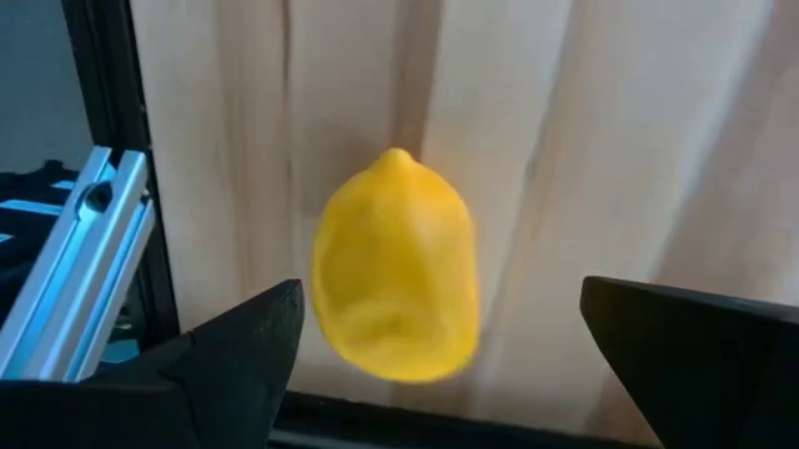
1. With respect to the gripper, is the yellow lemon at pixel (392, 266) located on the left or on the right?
left
